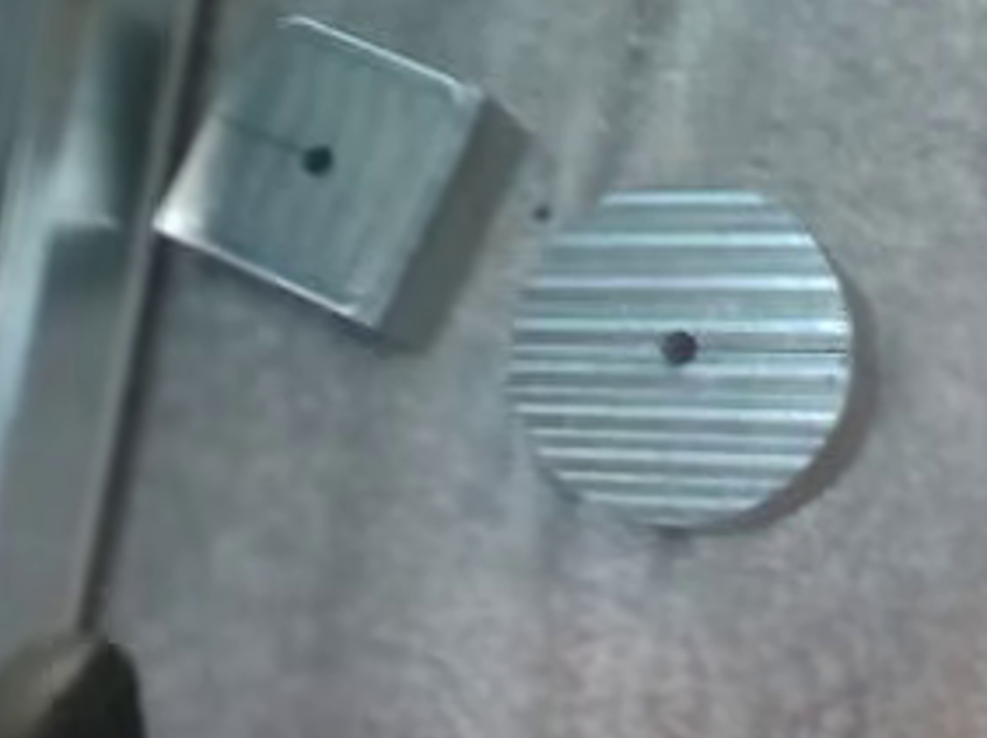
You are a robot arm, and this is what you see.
Query: Quick check: the small square metal block wider than 0.029 m? Write 1 for yes and 0 for no.
Result: 1
Query: I need the actual distance from the small square metal block at (344, 169) to the round ribbed metal disc at (684, 351), not the on-screen one.
Result: about 0.059 m
Query: Depth to the small square metal block, please.
Result: about 0.318 m
